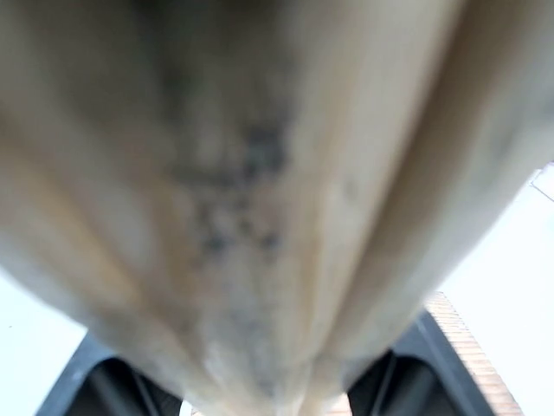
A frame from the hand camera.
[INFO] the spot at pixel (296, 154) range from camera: 4.4 centimetres
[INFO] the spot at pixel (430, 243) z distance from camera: 4.7 centimetres
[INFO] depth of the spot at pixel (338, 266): 4.7 centimetres
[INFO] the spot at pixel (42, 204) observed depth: 4.7 centimetres
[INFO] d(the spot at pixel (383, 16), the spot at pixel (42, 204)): 6.5 centimetres
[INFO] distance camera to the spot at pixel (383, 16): 3.9 centimetres
